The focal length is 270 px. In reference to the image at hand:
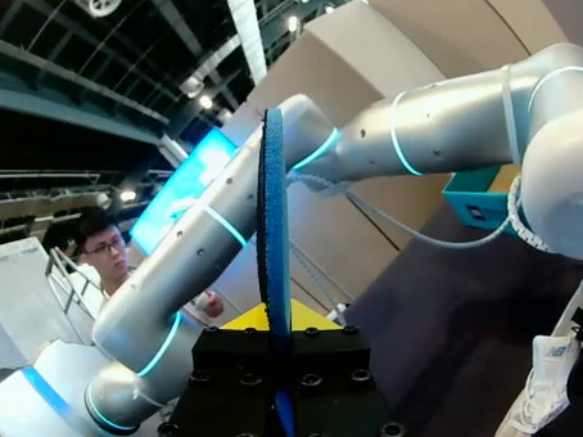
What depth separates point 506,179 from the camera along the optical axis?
25.34 inches

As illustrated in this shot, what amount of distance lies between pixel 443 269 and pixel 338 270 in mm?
1440

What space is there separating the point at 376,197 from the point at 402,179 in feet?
0.79

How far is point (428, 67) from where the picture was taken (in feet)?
5.57

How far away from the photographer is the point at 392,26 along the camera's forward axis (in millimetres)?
1657

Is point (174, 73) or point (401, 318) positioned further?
point (174, 73)

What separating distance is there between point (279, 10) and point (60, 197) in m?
7.10

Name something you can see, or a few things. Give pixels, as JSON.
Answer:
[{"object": "insole", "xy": [274, 220]}]

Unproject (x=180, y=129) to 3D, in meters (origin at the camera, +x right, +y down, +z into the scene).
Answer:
(-3.003, -2.391, 6.601)

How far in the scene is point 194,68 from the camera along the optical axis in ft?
17.92

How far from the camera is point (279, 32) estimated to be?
5775 millimetres

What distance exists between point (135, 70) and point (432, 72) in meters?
5.58

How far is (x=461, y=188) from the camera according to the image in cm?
70.1

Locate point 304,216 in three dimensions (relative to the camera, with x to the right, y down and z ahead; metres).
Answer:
(0.100, -0.014, 2.012)

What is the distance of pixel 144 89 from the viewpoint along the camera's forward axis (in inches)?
204.19

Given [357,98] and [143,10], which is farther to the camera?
[143,10]

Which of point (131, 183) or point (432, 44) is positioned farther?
point (131, 183)

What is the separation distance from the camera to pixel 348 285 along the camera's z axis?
6.928 ft
